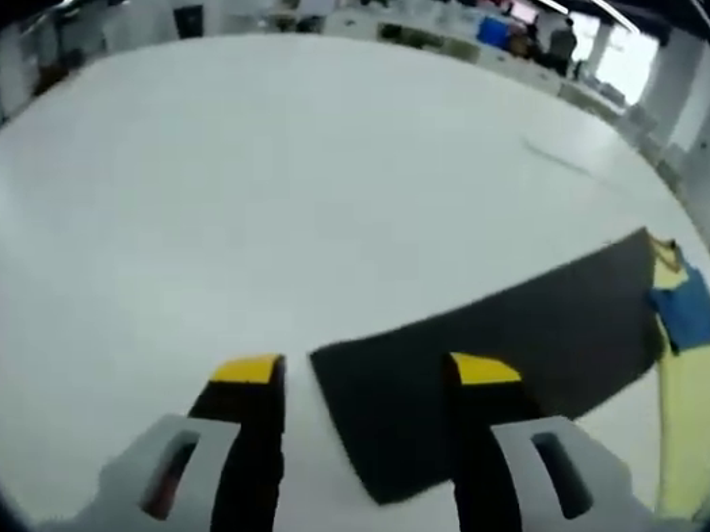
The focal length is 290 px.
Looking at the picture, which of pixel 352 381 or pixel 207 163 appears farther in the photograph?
pixel 207 163

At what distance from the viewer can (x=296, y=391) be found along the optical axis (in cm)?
13.4

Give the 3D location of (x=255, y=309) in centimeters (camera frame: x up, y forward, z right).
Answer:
(-2.6, 15.9, -5.7)

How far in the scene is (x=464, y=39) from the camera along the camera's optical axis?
153.8 cm

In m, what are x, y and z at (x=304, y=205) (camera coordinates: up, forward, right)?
(0.046, 0.215, -0.039)

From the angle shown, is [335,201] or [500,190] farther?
[500,190]

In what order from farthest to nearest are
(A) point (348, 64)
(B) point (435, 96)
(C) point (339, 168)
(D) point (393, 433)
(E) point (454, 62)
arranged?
(E) point (454, 62)
(A) point (348, 64)
(B) point (435, 96)
(C) point (339, 168)
(D) point (393, 433)

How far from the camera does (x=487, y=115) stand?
1.319ft

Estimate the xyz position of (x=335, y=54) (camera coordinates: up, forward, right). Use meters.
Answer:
(0.481, 0.531, -0.049)

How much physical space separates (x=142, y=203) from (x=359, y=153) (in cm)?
21.1

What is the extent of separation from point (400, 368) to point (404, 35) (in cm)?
446.7

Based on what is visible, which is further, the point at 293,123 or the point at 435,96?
the point at 435,96

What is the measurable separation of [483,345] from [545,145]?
0.40m

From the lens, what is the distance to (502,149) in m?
0.33

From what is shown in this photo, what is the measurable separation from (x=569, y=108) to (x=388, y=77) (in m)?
0.72

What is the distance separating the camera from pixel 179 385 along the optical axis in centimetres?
12.4

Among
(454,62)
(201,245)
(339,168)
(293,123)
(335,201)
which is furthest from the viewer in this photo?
(454,62)

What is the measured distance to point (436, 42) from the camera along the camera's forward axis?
3.02 meters

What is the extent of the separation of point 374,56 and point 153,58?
26.45 inches

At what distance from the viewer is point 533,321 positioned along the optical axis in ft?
0.57

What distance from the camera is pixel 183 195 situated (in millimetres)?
206

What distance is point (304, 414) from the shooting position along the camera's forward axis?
128 millimetres

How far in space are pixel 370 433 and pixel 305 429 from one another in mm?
31
